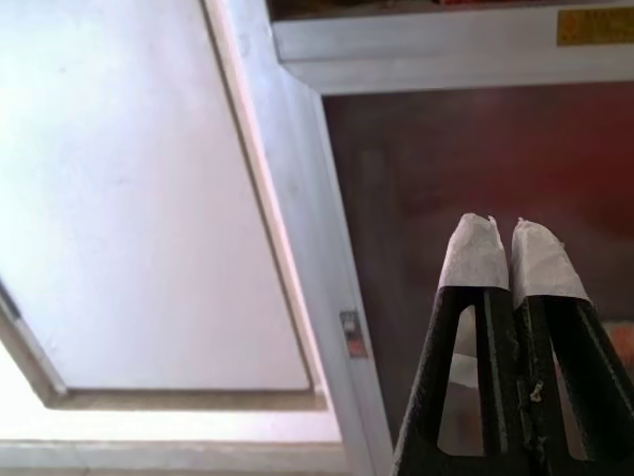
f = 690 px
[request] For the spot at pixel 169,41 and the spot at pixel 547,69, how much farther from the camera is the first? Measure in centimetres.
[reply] ~32.0 cm
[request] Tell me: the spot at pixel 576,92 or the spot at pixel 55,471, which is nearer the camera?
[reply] the spot at pixel 576,92
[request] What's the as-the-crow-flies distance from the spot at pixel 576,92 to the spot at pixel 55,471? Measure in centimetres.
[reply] ~136.3 cm
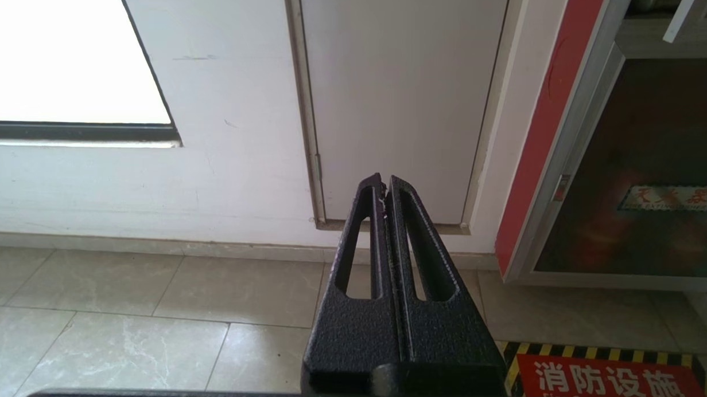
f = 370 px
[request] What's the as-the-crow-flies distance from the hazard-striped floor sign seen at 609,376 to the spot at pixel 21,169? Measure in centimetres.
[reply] ~212.2 cm
